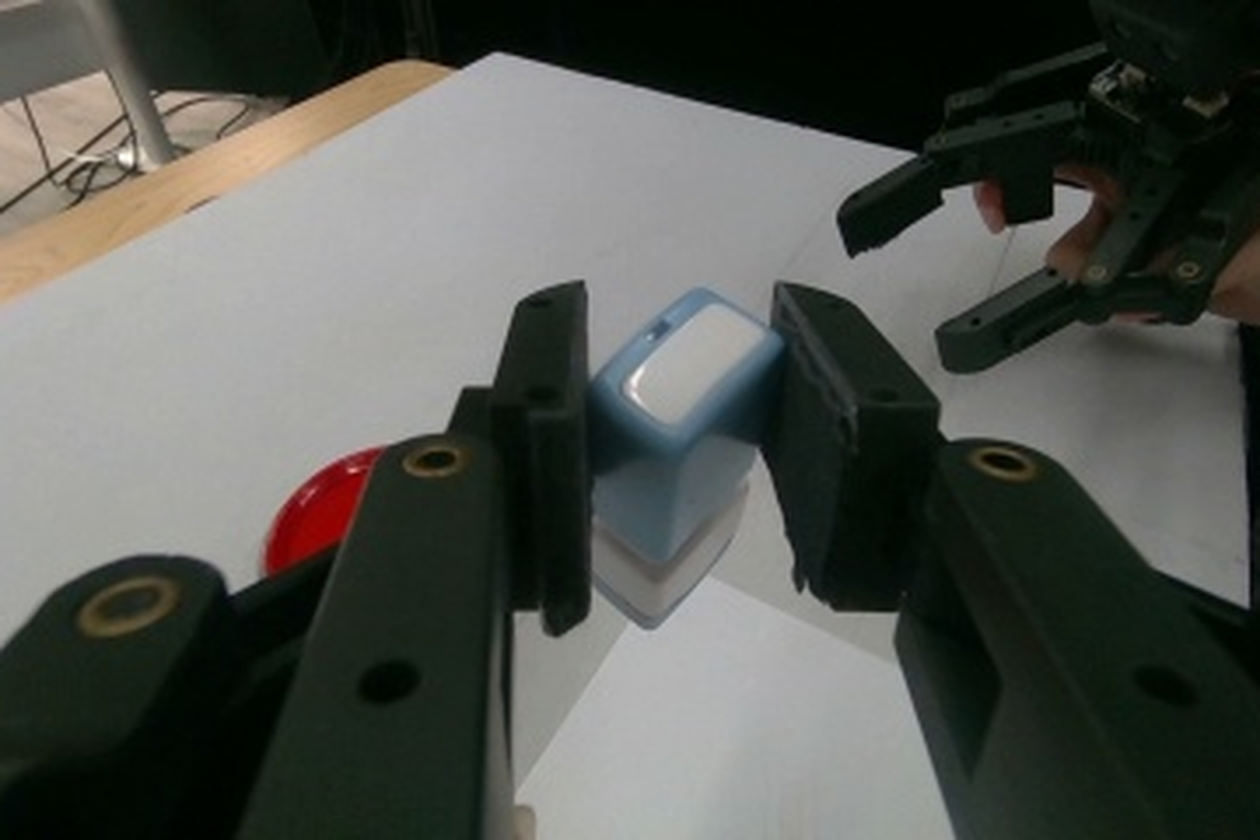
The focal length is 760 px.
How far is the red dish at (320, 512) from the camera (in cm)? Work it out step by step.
True size ≈ 5.5 cm
Edge pixels: (263, 569), (384, 448)
Size in the image = √((384 - 263)² + (569 - 448)²) = 171 px
Depth = focal length × true size / size in the image = 760 × 5.5 / 171 = 24.4 cm
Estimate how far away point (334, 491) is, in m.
0.25
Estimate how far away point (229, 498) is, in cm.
26.6
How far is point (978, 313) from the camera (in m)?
0.24
